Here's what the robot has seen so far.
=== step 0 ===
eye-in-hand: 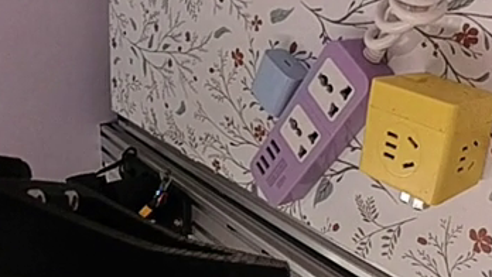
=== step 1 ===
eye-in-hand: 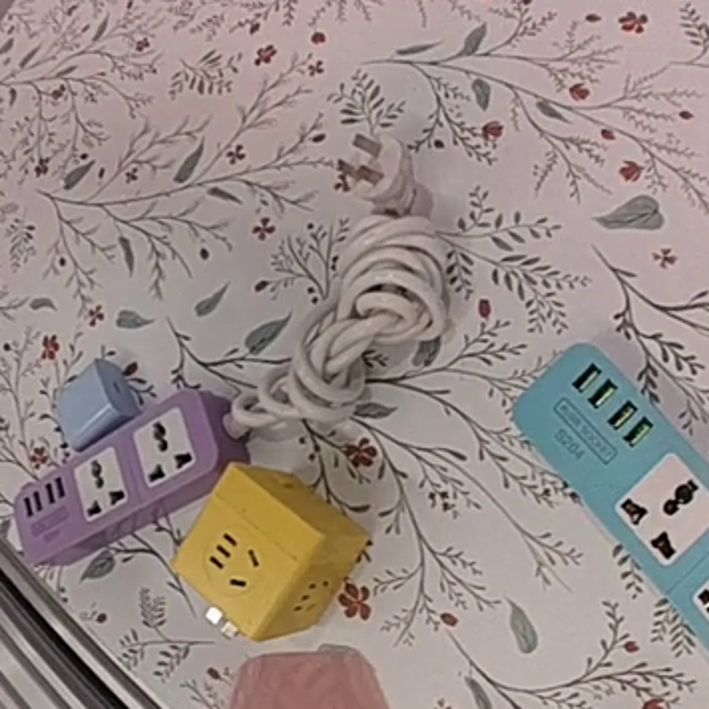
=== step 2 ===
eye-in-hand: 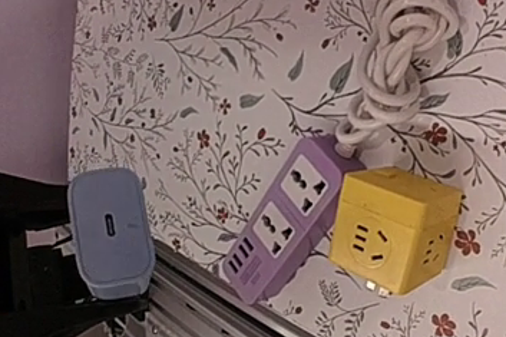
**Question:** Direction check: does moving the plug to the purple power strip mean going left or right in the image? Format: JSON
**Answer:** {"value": "left"}

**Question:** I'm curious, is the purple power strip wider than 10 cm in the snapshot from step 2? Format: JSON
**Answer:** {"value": false}

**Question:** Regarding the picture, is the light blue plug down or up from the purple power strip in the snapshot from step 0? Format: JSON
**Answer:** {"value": "up"}

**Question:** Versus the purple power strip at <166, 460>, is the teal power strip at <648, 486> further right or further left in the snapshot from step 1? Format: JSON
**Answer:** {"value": "right"}

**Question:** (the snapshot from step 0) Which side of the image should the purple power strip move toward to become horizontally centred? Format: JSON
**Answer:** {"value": "left"}

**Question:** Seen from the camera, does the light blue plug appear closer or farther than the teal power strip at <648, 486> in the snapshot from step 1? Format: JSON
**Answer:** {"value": "farther"}

